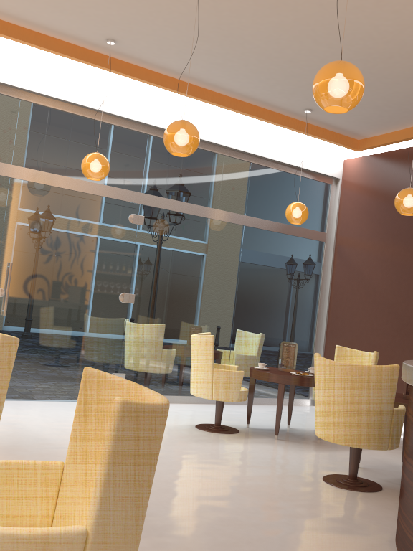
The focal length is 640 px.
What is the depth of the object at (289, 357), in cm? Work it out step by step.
Opposite edges: (289, 341), (286, 368)
Physical size ≈ 30.6 cm
Apparent size = √((289 − 286)² + (368 − 341)²) = 27 px
Depth = focal length × physical size / apparent size = 640 × 30.6 / 27 = 725.3 cm
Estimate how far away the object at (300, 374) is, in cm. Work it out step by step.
Opposite edges: (289, 373), (314, 374)
Physical size ≈ 27.0 cm
Apparent size = √((314 − 289)² + (374 − 373)²) = 25 px
Depth = focal length × physical size / apparent size = 640 × 27.0 / 25 = 691.2 cm
